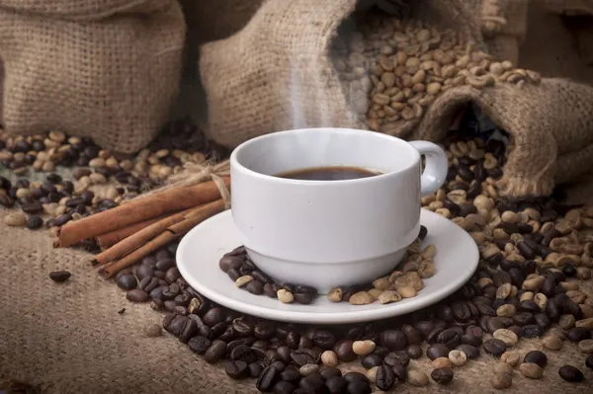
Input: Give me the range from the camera to the white coffee cup @ (331, 208). Answer in a sentence.
Output: The estimated depth of the white coffee cup @ (331, 208) from the camera is 50.9 cm.
Input: Calculate the distance from the rim of cup @ (324, 129) to the white saucer @ (319, 310). Answer in a sentence.
Output: Measured in 3D, the distance from the rim of cup @ (324, 129) to the white saucer @ (319, 310) is 10.5 cm.
Input: Is it the case that the cinnamon stick @ (138, 212) lies farther from the camera than the white saucer? Answer yes or no.
Output: Yes.
Input: Which of these is closer to the viewer: the spot at pixel (78, 138) or the spot at pixel (308, 204)? Answer in a sentence.
Output: Comparing the spot at pixel (78, 138) and the spot at pixel (308, 204), the smaller distance from the camera belongs to the spot at pixel (308, 204).
Input: How far is the rim of cup @ (324, 129) from me, looking through this camera? Answer in a sentence.
Output: From where the picture was taken, the rim of cup @ (324, 129) is about 57.6 cm away.
Input: What is the depth value of the spot at pixel (306, 299)? Answer in a sentence.
Output: In camera coordinates, the spot at pixel (306, 299) has a depth of 51.7 cm.
Input: 30 cm — is the spot at pixel (160, 308) closer than that to the camera? Answer yes or no.
Output: No.
